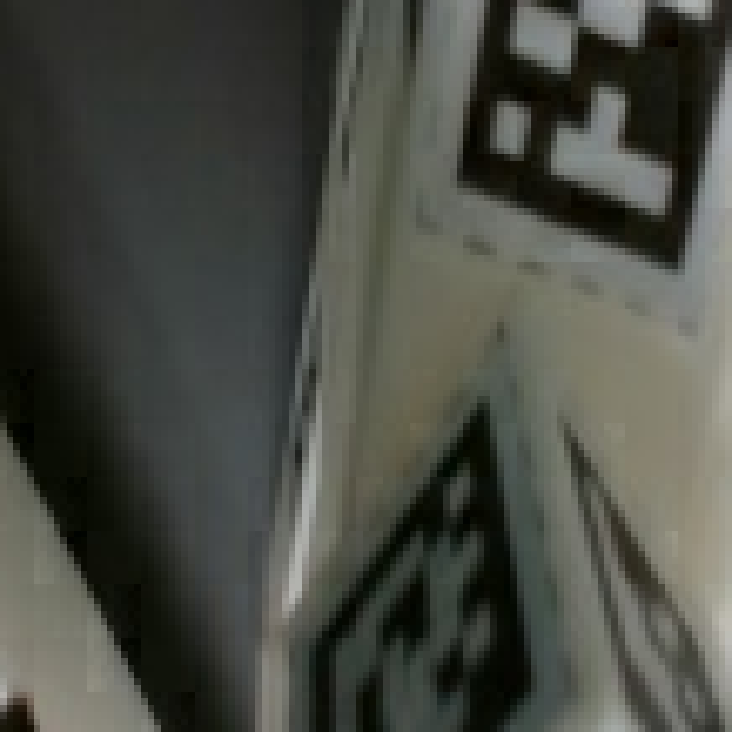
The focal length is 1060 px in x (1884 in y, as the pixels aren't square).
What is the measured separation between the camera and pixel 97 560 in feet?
0.71

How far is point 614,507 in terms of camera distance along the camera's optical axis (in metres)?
0.08

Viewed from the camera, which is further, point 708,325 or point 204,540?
point 204,540

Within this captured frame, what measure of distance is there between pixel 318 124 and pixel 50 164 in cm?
4.9

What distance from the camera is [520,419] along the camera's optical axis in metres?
0.08

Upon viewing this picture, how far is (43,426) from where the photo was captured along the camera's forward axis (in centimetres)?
20.9

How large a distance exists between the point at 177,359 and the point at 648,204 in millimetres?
135

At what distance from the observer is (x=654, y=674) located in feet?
0.23

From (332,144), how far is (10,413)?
0.07 metres

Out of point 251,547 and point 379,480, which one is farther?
point 251,547

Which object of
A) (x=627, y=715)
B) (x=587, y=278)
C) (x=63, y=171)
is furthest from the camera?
(x=63, y=171)

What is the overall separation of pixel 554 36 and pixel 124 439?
0.15 meters

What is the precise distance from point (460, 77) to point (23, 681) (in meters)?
0.13

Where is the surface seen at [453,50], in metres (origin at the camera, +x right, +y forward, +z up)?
(0.007, 0.080, 0.013)

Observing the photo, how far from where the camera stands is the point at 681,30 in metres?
0.08

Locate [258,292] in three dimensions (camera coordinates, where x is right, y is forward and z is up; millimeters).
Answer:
(-20, 200, 8)

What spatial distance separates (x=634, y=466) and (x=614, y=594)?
19mm

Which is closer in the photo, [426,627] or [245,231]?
[426,627]

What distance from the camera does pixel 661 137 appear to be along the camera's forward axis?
81mm

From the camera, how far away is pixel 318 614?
0.293ft

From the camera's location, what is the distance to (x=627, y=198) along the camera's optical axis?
8.3cm

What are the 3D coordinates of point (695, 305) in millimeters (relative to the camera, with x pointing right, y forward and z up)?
(27, 85, 3)

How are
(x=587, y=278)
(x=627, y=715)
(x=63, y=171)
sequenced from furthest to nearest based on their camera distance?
1. (x=63, y=171)
2. (x=587, y=278)
3. (x=627, y=715)
